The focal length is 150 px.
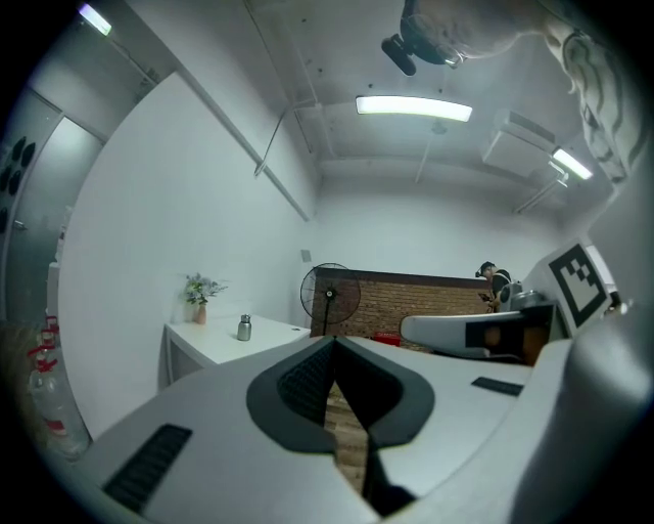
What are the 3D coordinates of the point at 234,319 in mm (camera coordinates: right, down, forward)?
(-728, 442, 1037)

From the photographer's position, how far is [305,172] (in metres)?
2.032

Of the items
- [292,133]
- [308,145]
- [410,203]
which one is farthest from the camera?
[410,203]

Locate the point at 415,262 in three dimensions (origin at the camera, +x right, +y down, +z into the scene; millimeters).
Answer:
(1261, 6, 2116)

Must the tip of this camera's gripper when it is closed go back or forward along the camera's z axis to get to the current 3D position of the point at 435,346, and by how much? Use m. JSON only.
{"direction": "back", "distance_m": 0.024}

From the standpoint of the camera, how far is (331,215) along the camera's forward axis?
2.532 m

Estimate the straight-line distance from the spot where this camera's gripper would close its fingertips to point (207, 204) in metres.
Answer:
1.169

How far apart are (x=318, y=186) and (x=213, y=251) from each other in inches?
86.22

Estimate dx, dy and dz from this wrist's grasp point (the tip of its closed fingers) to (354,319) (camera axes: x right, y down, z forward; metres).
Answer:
(0.367, 0.839, 2.186)

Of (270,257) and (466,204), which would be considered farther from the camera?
(466,204)

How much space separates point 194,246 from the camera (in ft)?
2.549

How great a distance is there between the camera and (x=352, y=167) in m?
2.404

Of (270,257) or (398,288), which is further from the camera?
(398,288)

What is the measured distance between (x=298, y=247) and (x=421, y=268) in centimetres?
184.6

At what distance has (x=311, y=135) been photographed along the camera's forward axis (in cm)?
189.0

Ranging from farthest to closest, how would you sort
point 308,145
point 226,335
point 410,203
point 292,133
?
point 410,203, point 308,145, point 292,133, point 226,335

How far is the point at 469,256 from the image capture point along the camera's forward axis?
6.387 feet

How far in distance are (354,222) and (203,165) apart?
2.071 m

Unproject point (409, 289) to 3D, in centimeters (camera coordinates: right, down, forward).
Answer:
(121.7, 41.4, 220.6)

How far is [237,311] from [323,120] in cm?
230.6

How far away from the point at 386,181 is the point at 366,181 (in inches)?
14.33

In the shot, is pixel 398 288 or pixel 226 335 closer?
pixel 226 335

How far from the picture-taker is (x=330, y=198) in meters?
2.615

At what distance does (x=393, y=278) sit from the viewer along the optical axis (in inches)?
90.08

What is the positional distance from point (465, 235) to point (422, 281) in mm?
1063

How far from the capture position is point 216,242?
0.938 m

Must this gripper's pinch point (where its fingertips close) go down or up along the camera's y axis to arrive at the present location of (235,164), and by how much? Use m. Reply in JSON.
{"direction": "up", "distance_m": 0.821}
